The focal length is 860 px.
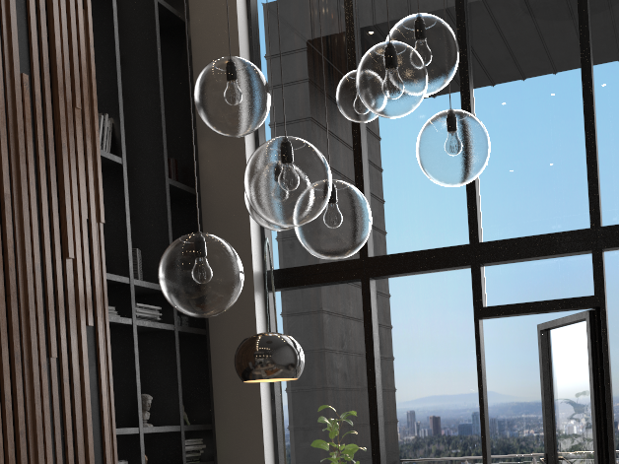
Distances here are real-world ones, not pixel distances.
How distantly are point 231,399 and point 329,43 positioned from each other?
2.87 metres

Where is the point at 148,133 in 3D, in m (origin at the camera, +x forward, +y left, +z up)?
(6.83, 1.18, 0.70)

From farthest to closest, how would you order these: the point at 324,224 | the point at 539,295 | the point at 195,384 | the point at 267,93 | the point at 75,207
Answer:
the point at 195,384 → the point at 539,295 → the point at 75,207 → the point at 267,93 → the point at 324,224

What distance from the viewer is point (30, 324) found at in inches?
191

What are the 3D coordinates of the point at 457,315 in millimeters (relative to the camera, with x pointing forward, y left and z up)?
(6355, -1094, -603)

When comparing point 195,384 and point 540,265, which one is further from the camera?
point 195,384

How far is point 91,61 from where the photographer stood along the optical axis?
5.83 meters

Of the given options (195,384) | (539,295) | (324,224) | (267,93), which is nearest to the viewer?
(324,224)

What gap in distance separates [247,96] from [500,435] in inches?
857

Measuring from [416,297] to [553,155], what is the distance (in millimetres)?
1400

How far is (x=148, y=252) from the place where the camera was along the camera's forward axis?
21.9 ft

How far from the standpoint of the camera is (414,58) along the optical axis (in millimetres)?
2309

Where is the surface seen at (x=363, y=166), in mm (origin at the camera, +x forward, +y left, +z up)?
(6780, -411, 477)

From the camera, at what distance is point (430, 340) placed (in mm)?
6409

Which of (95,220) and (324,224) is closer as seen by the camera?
(324,224)

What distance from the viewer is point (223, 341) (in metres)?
6.83

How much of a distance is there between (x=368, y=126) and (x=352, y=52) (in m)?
0.55

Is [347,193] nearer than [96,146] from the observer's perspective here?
Yes

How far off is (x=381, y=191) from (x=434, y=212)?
455 mm

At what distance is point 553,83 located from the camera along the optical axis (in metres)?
6.38

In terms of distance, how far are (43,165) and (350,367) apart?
2.68 meters

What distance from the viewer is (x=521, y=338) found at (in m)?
23.4

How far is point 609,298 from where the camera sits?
5929 mm
